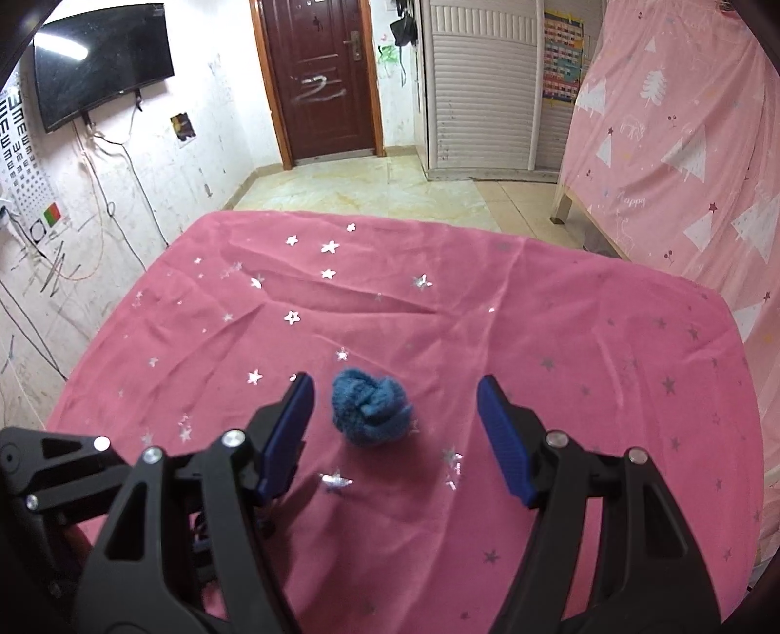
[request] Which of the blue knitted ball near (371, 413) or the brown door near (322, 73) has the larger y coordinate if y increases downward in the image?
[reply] the blue knitted ball
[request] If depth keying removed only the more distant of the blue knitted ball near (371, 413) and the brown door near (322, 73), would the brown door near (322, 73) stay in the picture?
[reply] no
